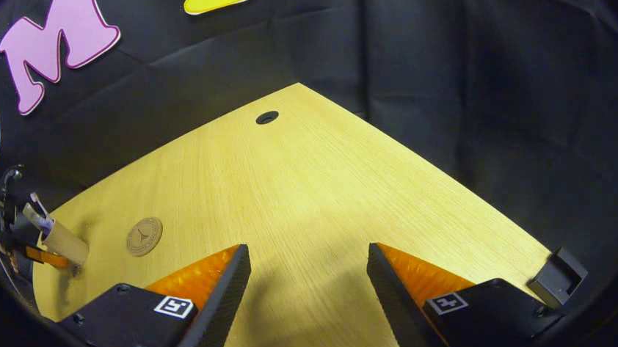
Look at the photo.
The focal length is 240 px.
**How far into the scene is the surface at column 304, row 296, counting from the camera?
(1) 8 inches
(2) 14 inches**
1

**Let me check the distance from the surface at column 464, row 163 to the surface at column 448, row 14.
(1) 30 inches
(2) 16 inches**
2

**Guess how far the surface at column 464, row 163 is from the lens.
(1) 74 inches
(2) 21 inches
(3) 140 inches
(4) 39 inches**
2

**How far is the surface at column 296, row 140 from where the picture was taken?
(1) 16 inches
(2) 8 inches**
1

